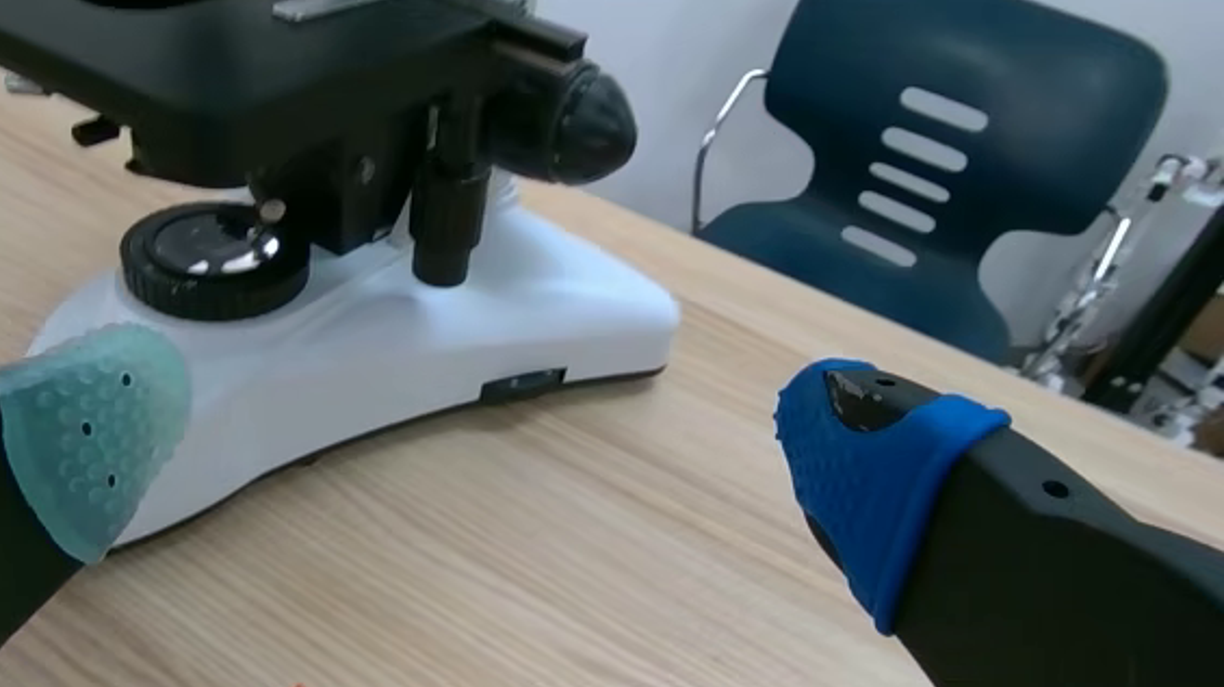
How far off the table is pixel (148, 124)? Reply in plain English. It's 170 millimetres up.
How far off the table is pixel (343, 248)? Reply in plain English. Its height is 75 millimetres.
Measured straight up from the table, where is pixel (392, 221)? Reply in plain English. It's 77 millimetres up.
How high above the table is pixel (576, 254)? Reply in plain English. Its height is 53 millimetres.
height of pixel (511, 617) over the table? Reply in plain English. Its height is 0 millimetres.
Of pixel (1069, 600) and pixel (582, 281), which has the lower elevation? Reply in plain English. Pixel (582, 281) is lower.
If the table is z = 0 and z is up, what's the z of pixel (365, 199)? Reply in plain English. It's 92 millimetres up.
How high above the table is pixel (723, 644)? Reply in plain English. Its height is 0 millimetres.
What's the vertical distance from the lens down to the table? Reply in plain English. It's 257 millimetres up.
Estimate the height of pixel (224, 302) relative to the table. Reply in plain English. It's 80 millimetres up.
